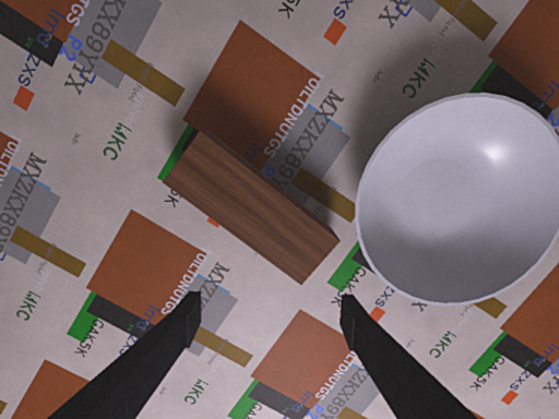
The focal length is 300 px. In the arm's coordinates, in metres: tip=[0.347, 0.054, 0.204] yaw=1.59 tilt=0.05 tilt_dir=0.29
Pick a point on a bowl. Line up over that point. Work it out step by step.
Bowl: at (461, 200)
Where the gripper would land: (271, 233)
Gap right in the picture ≈ 0.180 m
Gap up in the picture ≈ 0.027 m
Picture right, in the arm's axes = (cos(yaw), sin(yaw)) = (cos(1.59), sin(1.59)) = (-0.019, 1.000)
Picture up, in the arm's axes = (-sin(yaw), cos(yaw)) = (-1.000, -0.019)
Move = gap right × picture right + gap up × picture up = 0.180 × (-0.019, 1.000) + 0.027 × (-1.000, -0.019) = (-0.030, 0.179) m
Goal = tip + move = (0.347, 0.054) + (-0.030, 0.179) = (0.317, 0.233) m
Distance to move = √((-0.030)² + 0.179²) = 0.181 m
Lined up before the move (within 0.02 m)? 0.181 ≥ 0.02, so no
